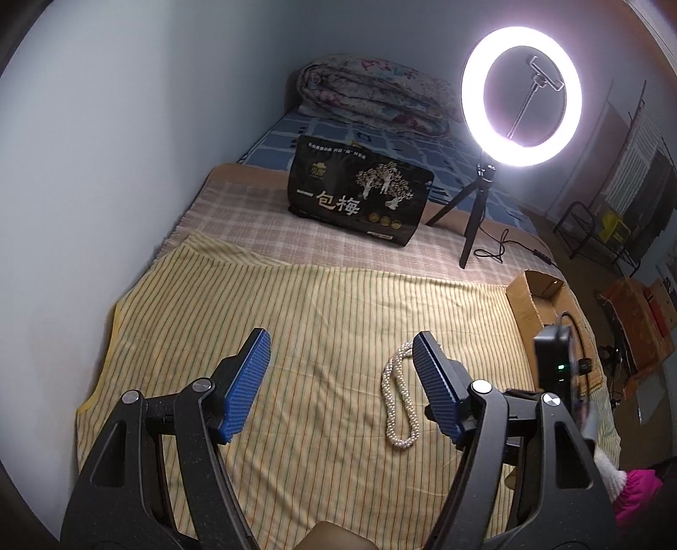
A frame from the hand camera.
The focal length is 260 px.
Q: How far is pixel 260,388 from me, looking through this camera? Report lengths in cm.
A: 26 cm
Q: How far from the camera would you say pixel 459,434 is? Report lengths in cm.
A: 6 cm
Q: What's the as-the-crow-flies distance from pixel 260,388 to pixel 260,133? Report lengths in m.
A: 0.80 m
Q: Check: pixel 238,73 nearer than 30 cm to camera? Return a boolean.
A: False
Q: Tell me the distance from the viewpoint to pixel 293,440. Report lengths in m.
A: 0.23 m
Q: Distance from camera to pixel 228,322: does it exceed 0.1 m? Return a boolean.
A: True
